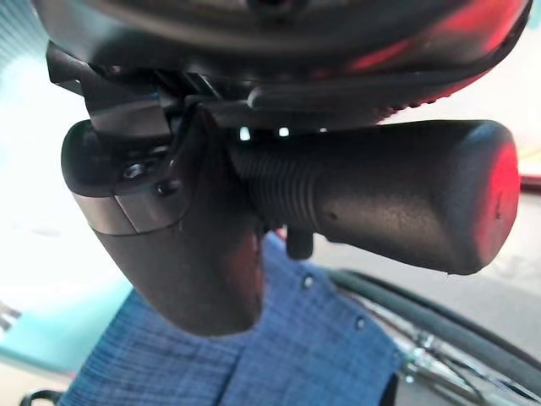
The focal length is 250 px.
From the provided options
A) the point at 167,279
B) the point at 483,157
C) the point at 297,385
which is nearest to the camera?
the point at 483,157

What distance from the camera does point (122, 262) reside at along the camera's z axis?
0.071 m

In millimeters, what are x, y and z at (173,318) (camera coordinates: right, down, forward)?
(-32, 35, 84)

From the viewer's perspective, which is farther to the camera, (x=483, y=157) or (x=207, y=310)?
(x=207, y=310)

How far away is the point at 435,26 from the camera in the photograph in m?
0.043

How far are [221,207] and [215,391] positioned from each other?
6.06 inches

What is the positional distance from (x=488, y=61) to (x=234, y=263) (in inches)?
3.14

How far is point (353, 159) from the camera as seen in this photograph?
0.067 m

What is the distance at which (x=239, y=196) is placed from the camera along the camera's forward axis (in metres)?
0.082

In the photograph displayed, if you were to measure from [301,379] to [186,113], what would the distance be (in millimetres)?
240

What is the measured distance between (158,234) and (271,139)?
46 mm

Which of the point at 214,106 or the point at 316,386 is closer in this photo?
the point at 214,106

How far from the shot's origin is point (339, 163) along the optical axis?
0.069m

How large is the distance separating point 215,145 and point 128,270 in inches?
1.71

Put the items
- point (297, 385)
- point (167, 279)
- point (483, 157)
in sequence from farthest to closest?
point (297, 385)
point (167, 279)
point (483, 157)

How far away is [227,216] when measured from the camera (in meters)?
0.077

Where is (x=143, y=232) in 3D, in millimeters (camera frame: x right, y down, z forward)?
(-32, 5, 65)

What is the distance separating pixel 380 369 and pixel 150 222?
1.237 feet

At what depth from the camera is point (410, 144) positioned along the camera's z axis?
0.060 metres

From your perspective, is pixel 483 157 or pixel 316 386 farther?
pixel 316 386

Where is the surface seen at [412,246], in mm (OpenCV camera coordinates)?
(34, 8, 61)

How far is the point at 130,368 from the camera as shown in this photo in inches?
5.79

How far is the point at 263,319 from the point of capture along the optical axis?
197 millimetres
